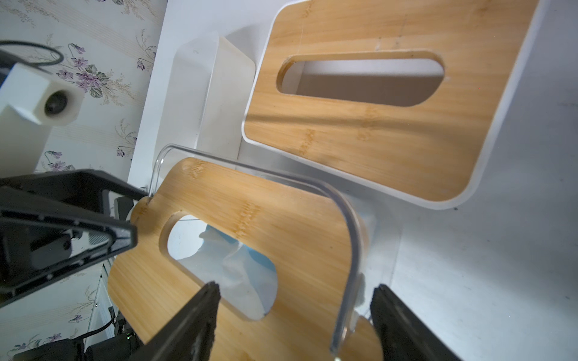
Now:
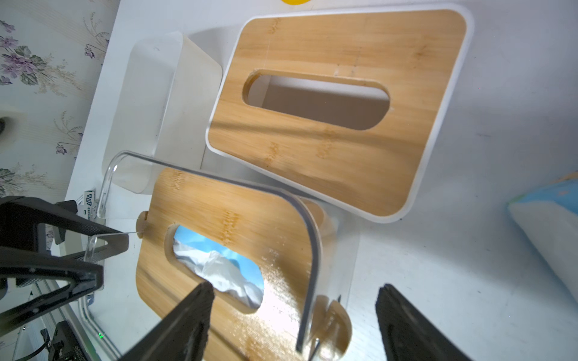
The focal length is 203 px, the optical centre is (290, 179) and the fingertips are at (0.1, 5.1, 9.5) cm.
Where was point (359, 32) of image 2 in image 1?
[403, 1]
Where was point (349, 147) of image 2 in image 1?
[395, 126]
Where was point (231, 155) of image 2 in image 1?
[267, 145]
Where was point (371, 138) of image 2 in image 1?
[422, 114]
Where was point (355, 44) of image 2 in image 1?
[400, 13]
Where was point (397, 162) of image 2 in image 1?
[456, 139]
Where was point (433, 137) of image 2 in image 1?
[504, 106]
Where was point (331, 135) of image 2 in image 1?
[373, 115]
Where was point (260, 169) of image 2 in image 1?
[296, 157]
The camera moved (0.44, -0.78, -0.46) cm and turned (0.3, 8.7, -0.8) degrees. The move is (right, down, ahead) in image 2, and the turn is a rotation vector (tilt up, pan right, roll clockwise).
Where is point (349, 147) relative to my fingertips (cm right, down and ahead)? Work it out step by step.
Same point in image 1: (395, 126)
Lens distortion: small
Without the rotation = (395, 126) rotated by (-0.3, -8.7, 0.8) degrees = (359, 132)
Parallax in y = 132 - 147 = -15 px
Pixels from centre = 132 - 179 = -47 px
Depth = (focal length · move down - pixels from centre · move ahead) / parallax = (203 · (-0.78) - (-47) · (-0.46)) / (-15) = (-158.34 - 21.62) / (-15) = -179.96 / (-15) = 12.0 cm
Right of the camera = (x - centre x) · depth / focal length = (349 - 290) · 12.0 / 203 = 3.5 cm
Down from the camera = (y - centre y) · depth / focal length = (147 - 179) · 12.0 / 203 = -1.9 cm
From the fingertips = (right, down, depth) - fingertips = (3.5, -1.9, 12.0) - (0.1, 5.1, 9.5) = (3.4, -7.0, 2.5) cm
Between the fingers? no
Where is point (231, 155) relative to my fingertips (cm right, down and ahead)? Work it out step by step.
Same point in image 1: (267, 145)
Lens distortion: small
Without the rotation = (267, 145) rotated by (-0.3, -8.7, 0.8) degrees = (236, 145)
Parallax in y = 145 - 155 = -10 px
Pixels from centre = 145 - 179 = -34 px
Depth = (focal length · move down - pixels from centre · move ahead) / parallax = (203 · (-0.78) - (-34) · (-0.46)) / (-10) = (-158.34 - 15.64) / (-10) = -173.98 / (-10) = 17.4 cm
Right of the camera ≈ -5.0 cm
Down from the camera ≈ -1.9 cm
From the fingertips = (right, down, depth) - fingertips = (-5.0, -1.9, 17.4) - (0.1, 5.1, 9.5) = (-5.1, -7.0, 7.9) cm
Between the fingers? no
